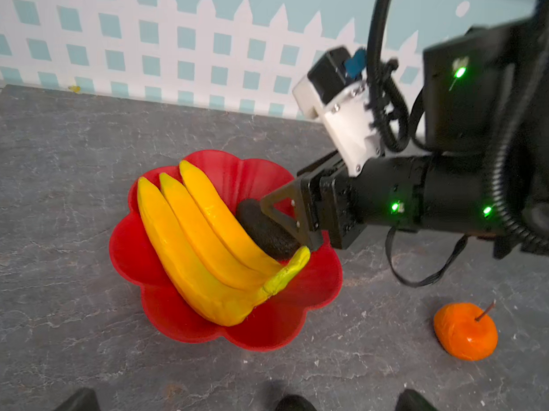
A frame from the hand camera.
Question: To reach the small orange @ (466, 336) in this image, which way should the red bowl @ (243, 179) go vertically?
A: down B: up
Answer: A: down

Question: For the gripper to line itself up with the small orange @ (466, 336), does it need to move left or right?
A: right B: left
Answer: A: right

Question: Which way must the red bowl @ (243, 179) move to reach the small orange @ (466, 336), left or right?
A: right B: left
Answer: A: right

